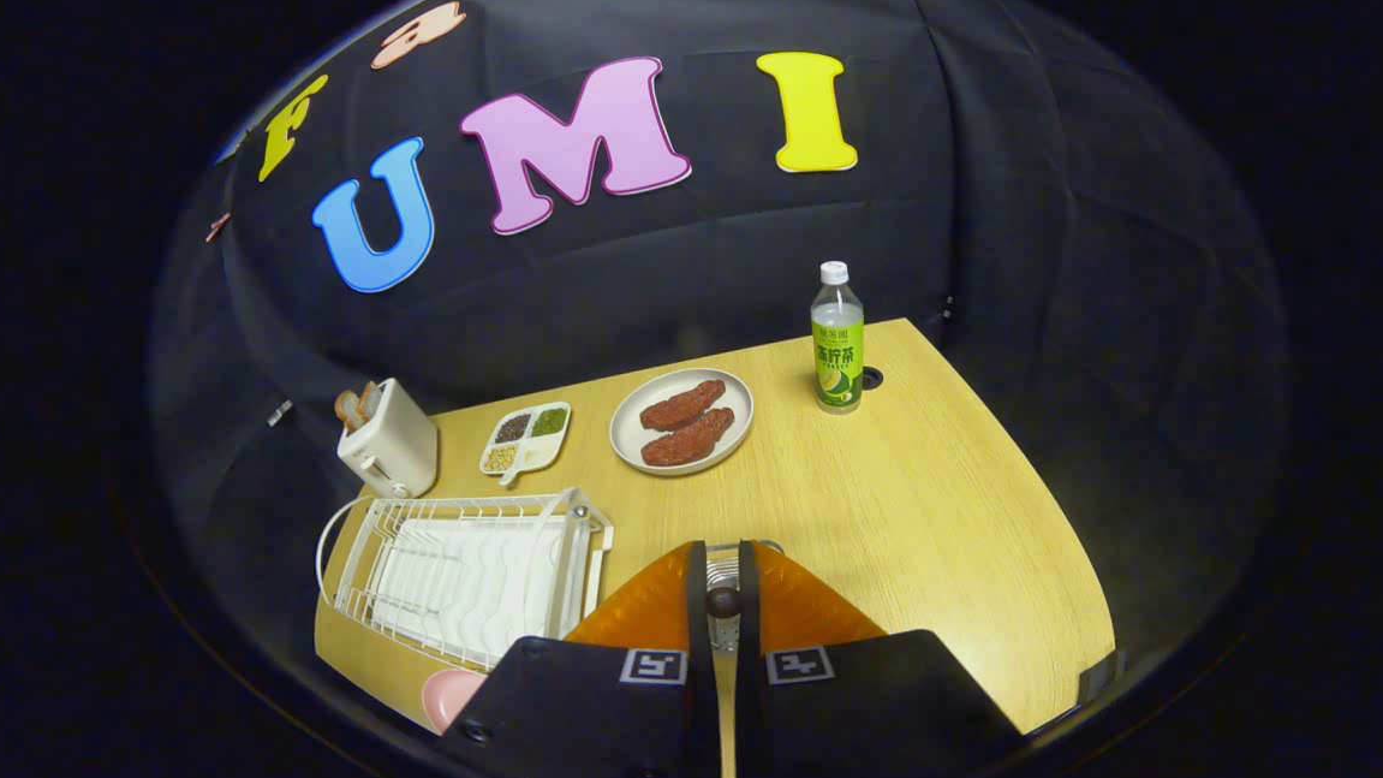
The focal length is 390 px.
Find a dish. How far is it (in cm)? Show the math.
Position in the image: (681, 421)
Edge pixels: (615, 453), (748, 391)
Apparent span = sqrt((748 - 615)^2 + (453 - 391)^2) = 147 px
Physical span: about 20.2 cm
Distance from the camera = focal length * physical span / apparent span = 390 * 20.2 / 147 = 53.6 cm
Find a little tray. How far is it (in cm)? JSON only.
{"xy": [526, 435], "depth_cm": 56.5}
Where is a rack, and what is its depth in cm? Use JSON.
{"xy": [464, 577], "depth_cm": 35.5}
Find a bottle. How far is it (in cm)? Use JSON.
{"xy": [838, 343], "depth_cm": 41.9}
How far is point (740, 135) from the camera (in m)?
0.533
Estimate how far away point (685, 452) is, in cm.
46.6
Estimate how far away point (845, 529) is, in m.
0.354
